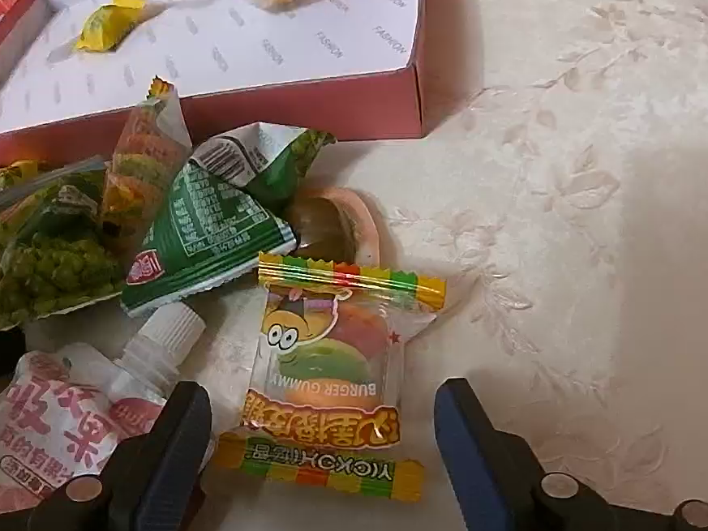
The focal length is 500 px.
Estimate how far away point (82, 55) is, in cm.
25.5
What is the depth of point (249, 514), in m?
0.12
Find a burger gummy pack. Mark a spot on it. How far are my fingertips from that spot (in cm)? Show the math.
Where the fingertips would meet: pixel (330, 397), depth ~ 12.9 cm
Burger gummy pack: pixel (339, 323), depth ~ 12.1 cm
Forward = object depth - fingertip depth = 12.1 - 12.9 = -0.8 cm
Right of the fingertips ~ 0.2 cm
Down from the fingertips ~ -2.1 cm
Straight-line distance = sqrt(forward**2 + right**2 + down**2) = sqrt((-0.8)**2 + 0.2**2 + (-2.1)**2) = 2.3 cm
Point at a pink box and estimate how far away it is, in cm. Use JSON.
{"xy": [334, 63], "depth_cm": 19.6}
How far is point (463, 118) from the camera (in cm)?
17.0
